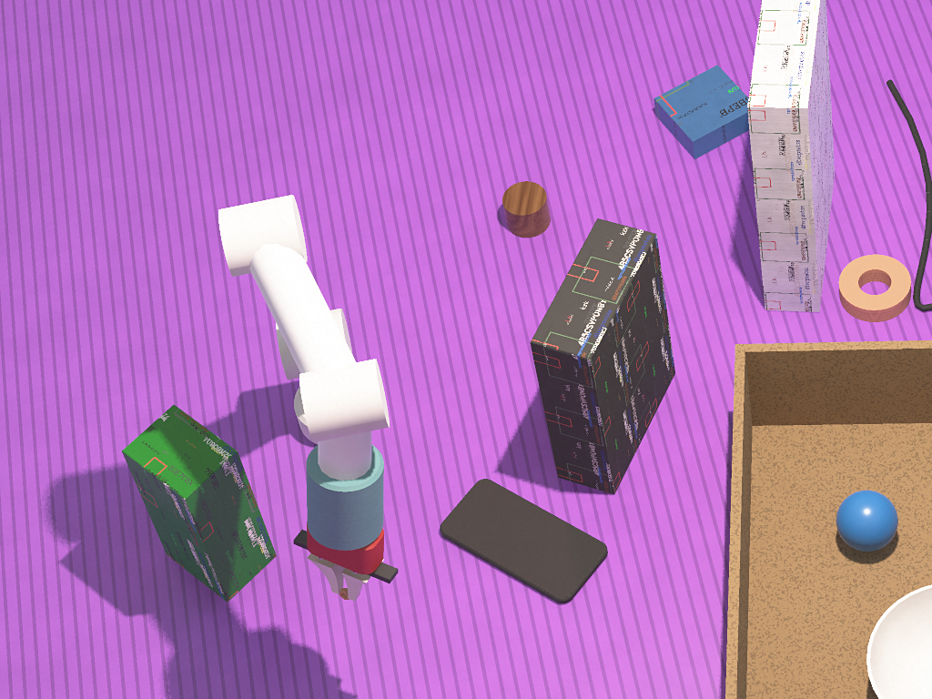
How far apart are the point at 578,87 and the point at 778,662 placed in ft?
2.427

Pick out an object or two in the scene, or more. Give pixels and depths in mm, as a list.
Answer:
- cylinder [526,209]: 2630 mm

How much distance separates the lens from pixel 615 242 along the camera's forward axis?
2.355 m

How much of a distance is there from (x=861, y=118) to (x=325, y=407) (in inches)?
33.34

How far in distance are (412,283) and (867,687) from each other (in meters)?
0.653

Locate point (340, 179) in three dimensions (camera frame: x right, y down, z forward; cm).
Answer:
(-13.2, -17.9, 274.0)

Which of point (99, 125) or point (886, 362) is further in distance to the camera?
point (99, 125)

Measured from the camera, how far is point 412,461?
2.505 m

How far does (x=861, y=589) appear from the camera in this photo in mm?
2344

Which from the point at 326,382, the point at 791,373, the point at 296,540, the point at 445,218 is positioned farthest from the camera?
the point at 445,218

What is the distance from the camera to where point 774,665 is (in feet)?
7.577

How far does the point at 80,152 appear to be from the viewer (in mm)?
2819

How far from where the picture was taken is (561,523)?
7.964ft

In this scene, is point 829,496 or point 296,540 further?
point 829,496

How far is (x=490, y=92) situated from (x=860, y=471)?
633mm

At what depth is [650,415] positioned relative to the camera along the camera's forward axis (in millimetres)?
2484

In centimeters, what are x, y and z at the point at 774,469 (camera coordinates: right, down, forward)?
(29.0, 11.2, 243.6)

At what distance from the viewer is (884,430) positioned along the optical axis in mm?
2444
